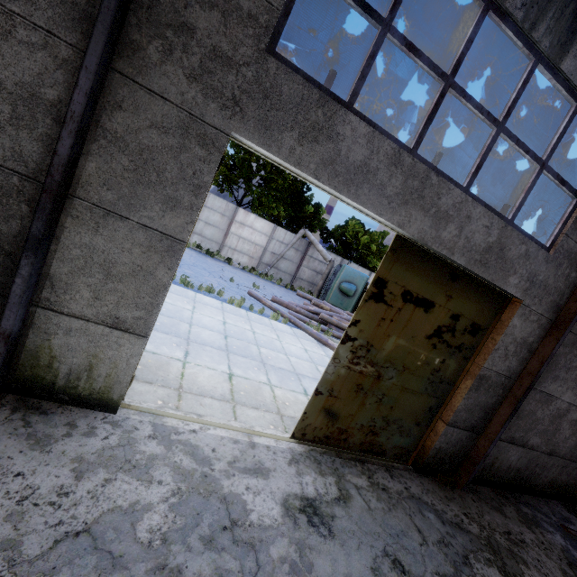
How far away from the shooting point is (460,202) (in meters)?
4.30

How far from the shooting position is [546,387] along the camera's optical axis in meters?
6.06

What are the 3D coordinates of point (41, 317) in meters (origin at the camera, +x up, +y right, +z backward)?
(-0.34, -2.84, -3.32)

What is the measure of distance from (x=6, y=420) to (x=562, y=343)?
8.51 metres

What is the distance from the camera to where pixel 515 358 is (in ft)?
18.2

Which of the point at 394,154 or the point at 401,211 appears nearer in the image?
the point at 394,154

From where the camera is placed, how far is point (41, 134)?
2.87m

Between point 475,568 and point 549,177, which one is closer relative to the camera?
point 475,568

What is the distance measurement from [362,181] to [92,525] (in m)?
4.68

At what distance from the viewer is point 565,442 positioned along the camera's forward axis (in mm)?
6828

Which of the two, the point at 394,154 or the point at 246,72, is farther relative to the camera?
the point at 394,154

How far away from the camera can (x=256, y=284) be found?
17078 mm

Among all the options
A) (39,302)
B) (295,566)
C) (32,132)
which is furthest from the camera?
(39,302)

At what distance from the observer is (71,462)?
10.0 ft

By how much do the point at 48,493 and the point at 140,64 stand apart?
426 centimetres

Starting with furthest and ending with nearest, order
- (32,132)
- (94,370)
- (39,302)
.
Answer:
(94,370), (39,302), (32,132)

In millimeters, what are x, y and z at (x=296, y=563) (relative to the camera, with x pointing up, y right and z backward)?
(-2964, 83, -3115)

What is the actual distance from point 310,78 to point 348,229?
23.3 meters

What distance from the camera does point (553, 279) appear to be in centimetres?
523

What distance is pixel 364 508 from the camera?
14.1 feet

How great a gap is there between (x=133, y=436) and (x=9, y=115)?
373 cm

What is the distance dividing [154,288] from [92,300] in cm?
70

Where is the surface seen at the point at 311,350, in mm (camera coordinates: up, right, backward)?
(-2216, 825, -10352)
